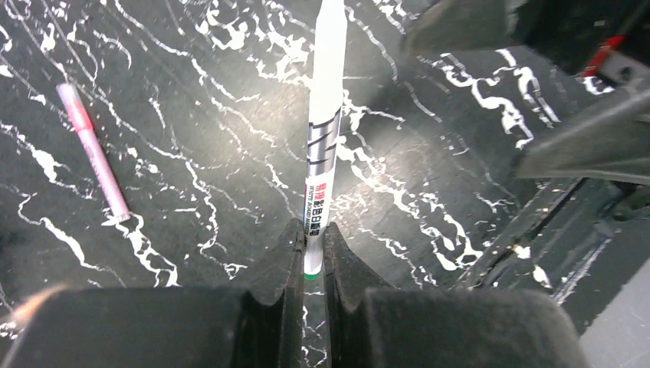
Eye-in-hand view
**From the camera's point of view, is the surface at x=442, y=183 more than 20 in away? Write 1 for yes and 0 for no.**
0

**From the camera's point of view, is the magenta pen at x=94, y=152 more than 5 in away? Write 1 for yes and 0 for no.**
1

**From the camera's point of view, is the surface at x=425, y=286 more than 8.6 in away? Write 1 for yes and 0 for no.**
1

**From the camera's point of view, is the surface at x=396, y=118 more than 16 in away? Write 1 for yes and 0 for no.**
0

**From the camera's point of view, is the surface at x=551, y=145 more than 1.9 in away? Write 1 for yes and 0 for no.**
1

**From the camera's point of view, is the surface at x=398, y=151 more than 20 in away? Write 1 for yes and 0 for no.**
0

